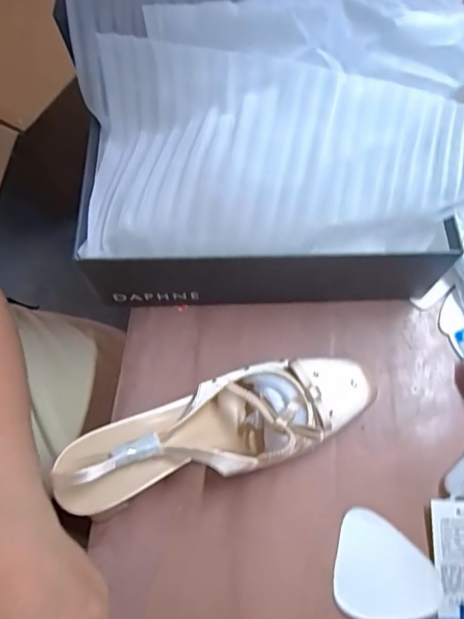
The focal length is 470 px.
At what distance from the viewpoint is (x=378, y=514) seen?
37.3 centimetres

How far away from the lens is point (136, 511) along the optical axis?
0.377 meters

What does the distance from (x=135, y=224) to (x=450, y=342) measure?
296mm

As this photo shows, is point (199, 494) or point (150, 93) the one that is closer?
point (150, 93)

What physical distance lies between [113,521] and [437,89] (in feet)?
1.298

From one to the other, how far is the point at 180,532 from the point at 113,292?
0.653 feet

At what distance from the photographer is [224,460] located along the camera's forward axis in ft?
1.100

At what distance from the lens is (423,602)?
34.4cm

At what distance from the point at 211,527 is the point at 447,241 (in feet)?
0.951

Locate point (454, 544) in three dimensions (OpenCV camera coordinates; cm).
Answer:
(17.1, 18.0, 35.5)

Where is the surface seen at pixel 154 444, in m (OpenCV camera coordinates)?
(-0.052, 0.092, 0.333)

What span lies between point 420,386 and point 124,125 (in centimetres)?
32.7

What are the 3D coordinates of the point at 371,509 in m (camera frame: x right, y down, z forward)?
(0.113, 0.159, 0.374)

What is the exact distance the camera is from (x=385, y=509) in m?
0.373

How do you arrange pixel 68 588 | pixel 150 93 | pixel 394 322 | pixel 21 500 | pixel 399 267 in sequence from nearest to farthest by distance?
pixel 68 588 → pixel 21 500 → pixel 150 93 → pixel 399 267 → pixel 394 322

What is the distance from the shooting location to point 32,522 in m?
0.298

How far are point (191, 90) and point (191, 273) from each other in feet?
0.432

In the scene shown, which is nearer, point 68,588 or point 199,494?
point 68,588

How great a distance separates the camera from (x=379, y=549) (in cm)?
36.0

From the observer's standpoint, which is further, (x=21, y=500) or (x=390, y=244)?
(x=390, y=244)

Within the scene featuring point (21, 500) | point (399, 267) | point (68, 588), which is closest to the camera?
point (68, 588)

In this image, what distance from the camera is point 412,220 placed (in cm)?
34.6

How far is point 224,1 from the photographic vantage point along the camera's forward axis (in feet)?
0.996
